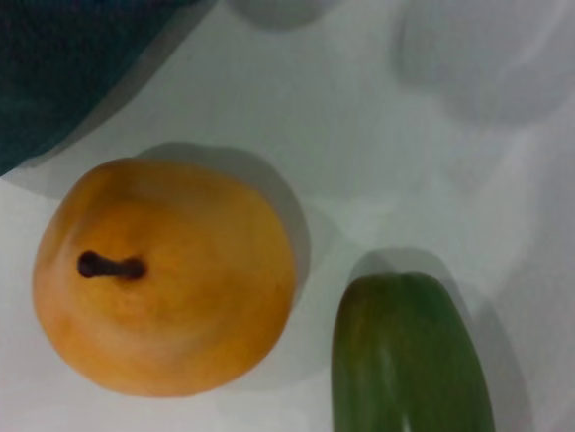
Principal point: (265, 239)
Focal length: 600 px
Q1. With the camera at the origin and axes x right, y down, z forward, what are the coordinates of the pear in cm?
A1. (-2.4, 0.9, 14.5)

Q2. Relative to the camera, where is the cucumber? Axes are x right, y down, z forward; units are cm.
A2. (4.0, 3.8, 16.4)

